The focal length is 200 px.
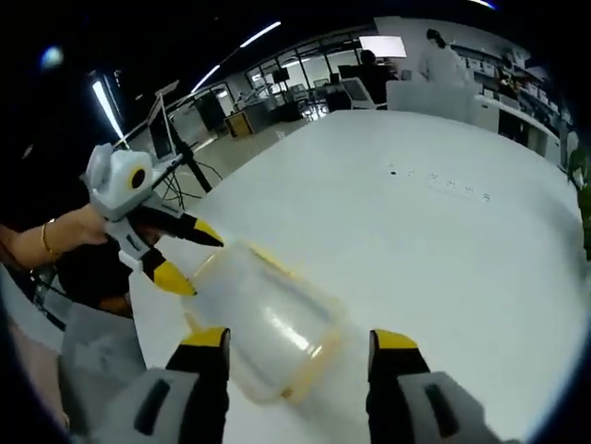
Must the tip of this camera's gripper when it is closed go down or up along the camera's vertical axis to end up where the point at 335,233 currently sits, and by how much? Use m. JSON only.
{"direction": "up", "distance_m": 0.060}

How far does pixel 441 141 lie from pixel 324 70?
4.80 metres

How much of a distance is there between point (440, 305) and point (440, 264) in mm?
58

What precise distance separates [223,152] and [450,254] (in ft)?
14.83

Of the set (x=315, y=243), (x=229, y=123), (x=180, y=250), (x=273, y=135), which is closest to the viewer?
(x=315, y=243)

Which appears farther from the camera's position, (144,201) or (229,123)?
(229,123)

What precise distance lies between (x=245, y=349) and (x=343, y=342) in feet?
0.39

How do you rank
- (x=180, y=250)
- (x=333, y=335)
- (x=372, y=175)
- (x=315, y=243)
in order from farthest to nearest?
(x=180, y=250) > (x=372, y=175) > (x=315, y=243) > (x=333, y=335)

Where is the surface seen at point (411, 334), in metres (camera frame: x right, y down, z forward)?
(0.120, 0.103, 0.161)

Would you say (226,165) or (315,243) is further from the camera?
(226,165)

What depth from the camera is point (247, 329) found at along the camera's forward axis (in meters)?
0.22

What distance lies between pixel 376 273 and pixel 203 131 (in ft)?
19.80

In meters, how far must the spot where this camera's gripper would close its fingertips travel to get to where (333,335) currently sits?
0.09

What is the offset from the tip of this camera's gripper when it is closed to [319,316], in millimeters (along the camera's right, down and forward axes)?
(15, 37, 83)

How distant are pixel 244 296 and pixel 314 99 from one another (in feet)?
16.75

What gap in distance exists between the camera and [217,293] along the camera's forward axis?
0.914ft

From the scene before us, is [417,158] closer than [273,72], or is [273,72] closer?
[417,158]

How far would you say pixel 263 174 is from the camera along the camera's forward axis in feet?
1.71

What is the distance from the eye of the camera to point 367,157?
424 millimetres

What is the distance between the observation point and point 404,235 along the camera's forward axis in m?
0.25

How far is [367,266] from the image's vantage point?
0.773 feet

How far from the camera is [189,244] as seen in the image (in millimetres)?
403

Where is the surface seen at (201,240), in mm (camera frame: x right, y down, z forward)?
(-125, 4, 234)

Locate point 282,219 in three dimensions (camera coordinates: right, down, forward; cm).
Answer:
(-2.7, -3.1, 35.3)

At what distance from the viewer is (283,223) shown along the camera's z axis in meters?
0.34

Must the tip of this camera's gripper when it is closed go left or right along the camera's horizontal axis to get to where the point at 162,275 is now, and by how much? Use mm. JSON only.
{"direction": "left", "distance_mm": 149}

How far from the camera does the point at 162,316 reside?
0.28 m
